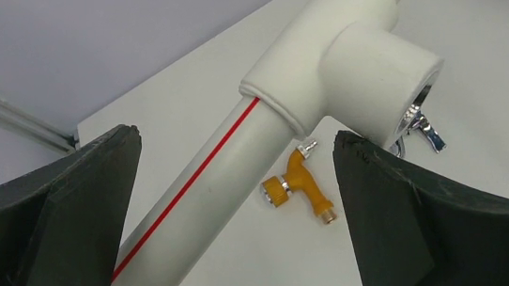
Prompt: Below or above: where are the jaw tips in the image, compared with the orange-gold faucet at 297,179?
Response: above

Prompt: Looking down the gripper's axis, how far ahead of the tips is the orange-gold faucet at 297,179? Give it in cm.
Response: 14.2

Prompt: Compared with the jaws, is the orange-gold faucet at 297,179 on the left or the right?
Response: right

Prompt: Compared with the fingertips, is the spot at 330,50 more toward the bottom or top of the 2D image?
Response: top

